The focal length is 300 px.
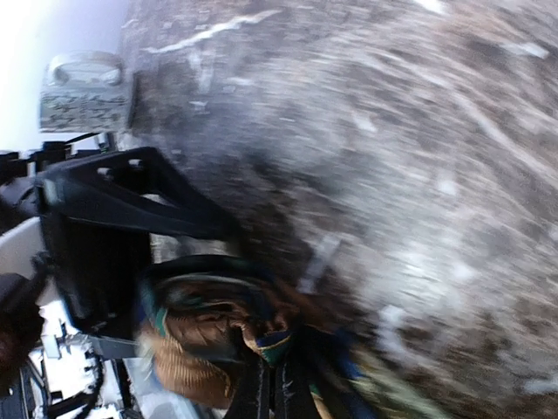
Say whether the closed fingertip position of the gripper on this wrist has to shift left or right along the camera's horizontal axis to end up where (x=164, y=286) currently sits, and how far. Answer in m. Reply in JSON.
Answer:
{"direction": "left", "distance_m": 0.044}

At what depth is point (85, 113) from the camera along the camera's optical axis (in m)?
0.29

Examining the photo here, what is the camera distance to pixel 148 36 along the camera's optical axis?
0.28 m

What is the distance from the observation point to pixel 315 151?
0.326ft

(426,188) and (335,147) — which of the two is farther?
(335,147)

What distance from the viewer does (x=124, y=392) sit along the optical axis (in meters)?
0.72

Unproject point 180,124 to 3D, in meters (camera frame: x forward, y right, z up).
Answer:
(0.197, -0.063, 0.060)

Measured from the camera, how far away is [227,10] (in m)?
0.14

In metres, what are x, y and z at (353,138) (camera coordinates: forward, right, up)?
(0.086, 0.025, 0.022)

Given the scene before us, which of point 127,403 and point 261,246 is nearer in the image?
point 261,246

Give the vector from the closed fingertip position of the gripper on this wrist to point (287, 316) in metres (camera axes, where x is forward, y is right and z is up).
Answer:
(0.007, 0.005, 0.014)

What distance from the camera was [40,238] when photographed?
0.13 meters

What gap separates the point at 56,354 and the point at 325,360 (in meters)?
3.67

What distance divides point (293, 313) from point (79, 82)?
1.101 ft

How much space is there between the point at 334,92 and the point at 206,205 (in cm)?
7.3

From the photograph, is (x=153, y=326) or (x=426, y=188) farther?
(x=153, y=326)

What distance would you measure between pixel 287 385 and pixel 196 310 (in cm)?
4.9

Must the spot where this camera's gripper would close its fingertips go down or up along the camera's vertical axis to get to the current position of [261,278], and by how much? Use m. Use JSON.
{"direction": "up", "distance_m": 0.024}

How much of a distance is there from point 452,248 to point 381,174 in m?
0.03

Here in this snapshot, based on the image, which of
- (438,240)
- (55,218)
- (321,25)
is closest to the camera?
(438,240)

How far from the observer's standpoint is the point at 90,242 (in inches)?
5.23

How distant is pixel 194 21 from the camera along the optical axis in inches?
7.05

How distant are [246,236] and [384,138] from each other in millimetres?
80

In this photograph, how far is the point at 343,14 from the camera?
0.273 ft

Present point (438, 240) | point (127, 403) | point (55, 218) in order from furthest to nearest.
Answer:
point (127, 403)
point (55, 218)
point (438, 240)

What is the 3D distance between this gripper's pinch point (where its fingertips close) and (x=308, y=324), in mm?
20

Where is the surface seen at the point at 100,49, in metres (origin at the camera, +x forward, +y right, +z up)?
(0.495, -0.358, 0.337)
